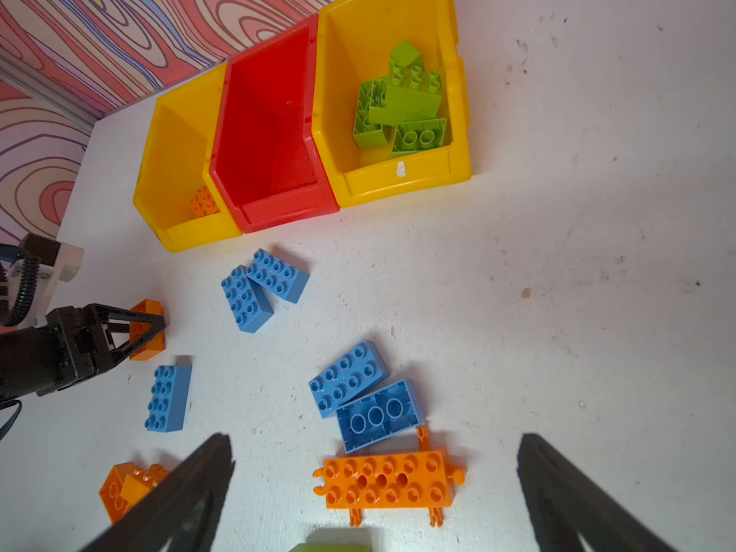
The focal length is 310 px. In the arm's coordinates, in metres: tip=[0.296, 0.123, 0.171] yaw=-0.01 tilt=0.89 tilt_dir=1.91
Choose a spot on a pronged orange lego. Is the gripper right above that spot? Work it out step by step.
Pronged orange lego: pixel (411, 480)
Where the gripper would land: (457, 421)
Error right in the picture ≈ -0.032 m
Error up in the picture ≈ -0.035 m
Picture right, in the arm's axes = (cos(yaw), sin(yaw)) = (cos(-0.01), sin(-0.01)) = (1.000, -0.010)
Picture up, in the arm's axes = (-sin(yaw), cos(yaw)) = (0.010, 1.000)
Move = error right * picture right + error up * picture up = -0.032 * (1.000, -0.010) + (-0.035) * (0.010, 1.000) = (-0.032, -0.035) m
Target = tip + move = (0.296, 0.123) + (-0.032, -0.035) = (0.264, 0.088) m
Length of the move = sqrt((-0.032)^2 + (-0.035)^2) = 0.047 m
Lined up (within 0.02 m)? 0.047 >= 0.02, so no
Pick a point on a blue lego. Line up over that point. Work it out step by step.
Blue lego: pixel (359, 370)
Where the gripper would land: (457, 421)
Error right in the picture ≈ -0.073 m
Error up in the picture ≈ 0.034 m
Picture right, in the arm's axes = (cos(yaw), sin(yaw)) = (cos(-0.01), sin(-0.01)) = (1.000, -0.010)
Picture up, in the arm's axes = (-sin(yaw), cos(yaw)) = (0.010, 1.000)
Move = error right * picture right + error up * picture up = -0.073 * (1.000, -0.010) + 0.034 * (0.010, 1.000) = (-0.073, 0.035) m
Target = tip + move = (0.296, 0.123) + (-0.073, 0.035) = (0.223, 0.158) m
Length of the move = sqrt((-0.073)^2 + 0.035^2) = 0.081 m
Lined up to begin with (within 0.02 m)? 0.081 >= 0.02, so no
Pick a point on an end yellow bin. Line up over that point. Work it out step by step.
End yellow bin: pixel (175, 167)
Where the gripper would land: (457, 421)
Error right in the picture ≈ -0.326 m
Error up in the picture ≈ 0.270 m
Picture right, in the arm's axes = (cos(yaw), sin(yaw)) = (cos(-0.01), sin(-0.01)) = (1.000, -0.010)
Picture up, in the arm's axes = (-sin(yaw), cos(yaw)) = (0.010, 1.000)
Move = error right * picture right + error up * picture up = -0.326 * (1.000, -0.010) + 0.270 * (0.010, 1.000) = (-0.323, 0.273) m
Target = tip + move = (0.296, 0.123) + (-0.323, 0.273) = (-0.027, 0.396) m
Length of the move = sqrt((-0.323)^2 + 0.273^2) = 0.423 m
Lined up to begin with (within 0.02 m)? 0.423 >= 0.02, so no
